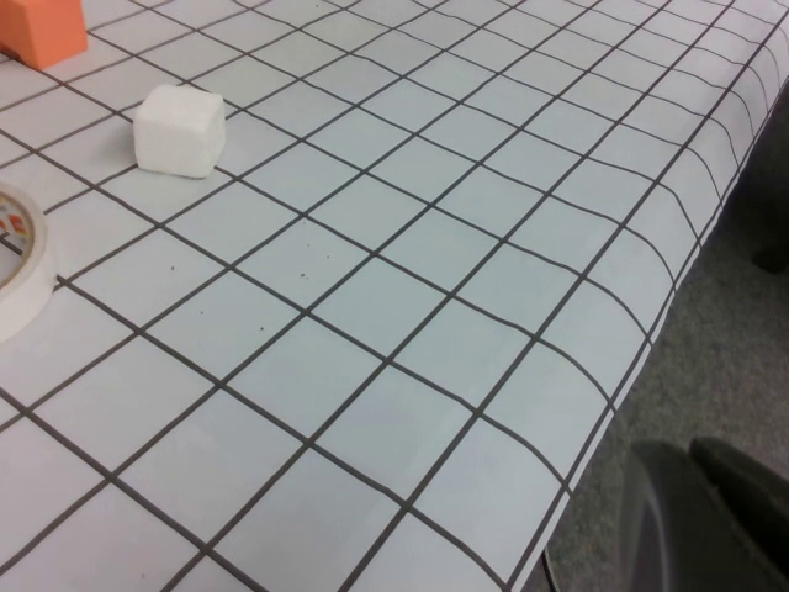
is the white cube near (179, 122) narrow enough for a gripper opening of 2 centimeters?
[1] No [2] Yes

[1]

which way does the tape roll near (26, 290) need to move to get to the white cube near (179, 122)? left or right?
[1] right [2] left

[1]

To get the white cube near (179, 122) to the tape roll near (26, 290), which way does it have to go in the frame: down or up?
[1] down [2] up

[1]

